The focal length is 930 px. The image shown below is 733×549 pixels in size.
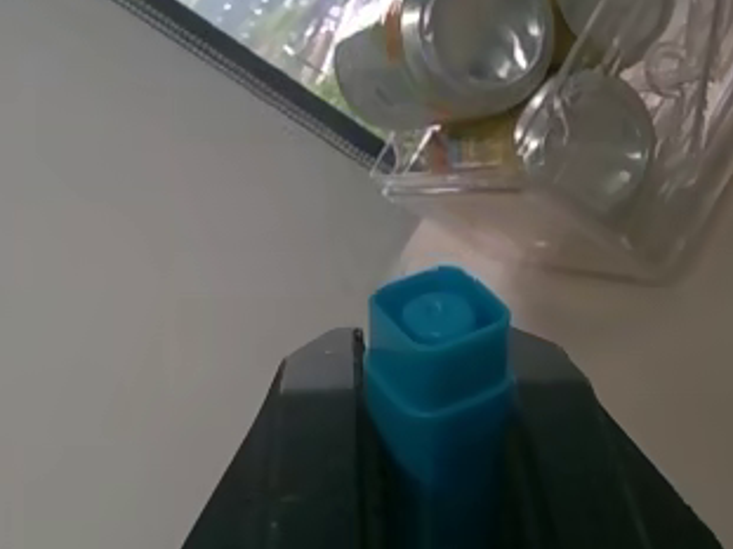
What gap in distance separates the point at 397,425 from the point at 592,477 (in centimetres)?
1.5

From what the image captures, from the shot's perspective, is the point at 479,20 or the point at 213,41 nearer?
the point at 479,20

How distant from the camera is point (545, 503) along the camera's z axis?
0.224 ft

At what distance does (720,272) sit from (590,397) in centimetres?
25.9

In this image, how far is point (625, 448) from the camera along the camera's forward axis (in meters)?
0.076

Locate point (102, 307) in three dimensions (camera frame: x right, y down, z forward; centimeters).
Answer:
(-17.5, 2.2, 61.1)

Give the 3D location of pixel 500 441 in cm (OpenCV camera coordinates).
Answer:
(1.1, 1.3, 7.5)

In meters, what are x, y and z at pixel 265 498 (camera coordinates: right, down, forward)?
(-0.007, 0.016, 0.068)

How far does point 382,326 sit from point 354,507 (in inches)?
0.61

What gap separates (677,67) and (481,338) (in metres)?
0.273

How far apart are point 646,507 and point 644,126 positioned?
271 millimetres

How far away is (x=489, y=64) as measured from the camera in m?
0.338

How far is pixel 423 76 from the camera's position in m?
0.354

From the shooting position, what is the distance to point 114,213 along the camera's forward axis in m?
0.612

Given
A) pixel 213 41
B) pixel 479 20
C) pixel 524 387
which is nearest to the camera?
pixel 524 387

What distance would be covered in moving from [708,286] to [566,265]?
0.282 feet

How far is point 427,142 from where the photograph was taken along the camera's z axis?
41.7 centimetres

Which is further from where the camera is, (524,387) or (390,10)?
(390,10)

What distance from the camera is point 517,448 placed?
2.90 inches

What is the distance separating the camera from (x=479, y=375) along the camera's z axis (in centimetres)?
7.2

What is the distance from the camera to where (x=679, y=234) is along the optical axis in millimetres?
340

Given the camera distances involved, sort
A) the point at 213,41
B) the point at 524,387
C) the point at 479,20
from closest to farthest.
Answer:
the point at 524,387 < the point at 479,20 < the point at 213,41

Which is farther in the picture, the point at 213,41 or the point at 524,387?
the point at 213,41
